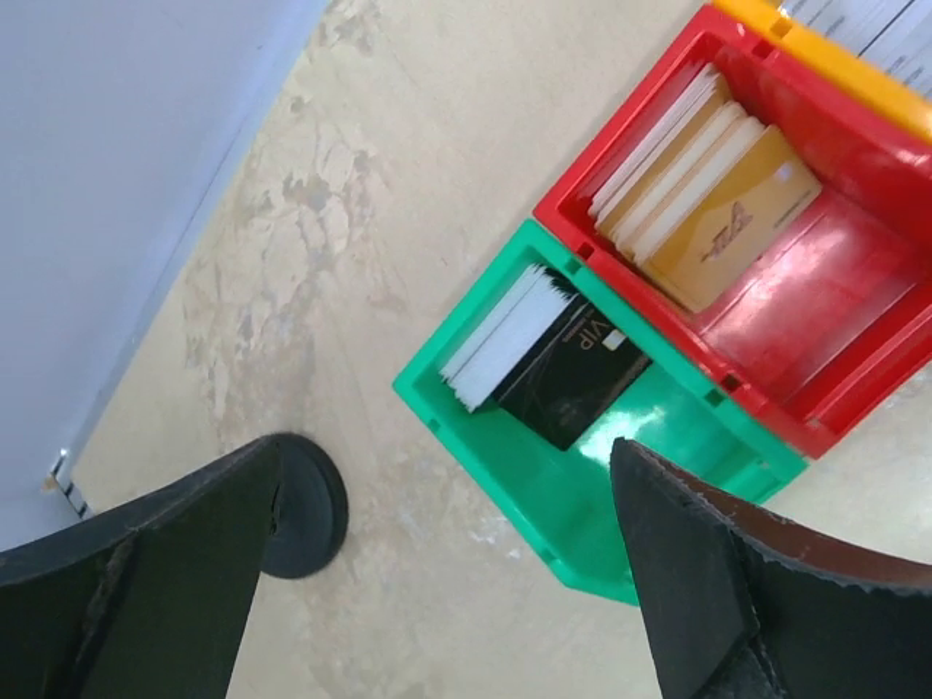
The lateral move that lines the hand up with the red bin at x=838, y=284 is eight inches right.
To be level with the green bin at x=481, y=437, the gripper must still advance four inches.
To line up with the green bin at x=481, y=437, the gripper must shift right.
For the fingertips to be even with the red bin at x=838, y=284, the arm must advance six inches.
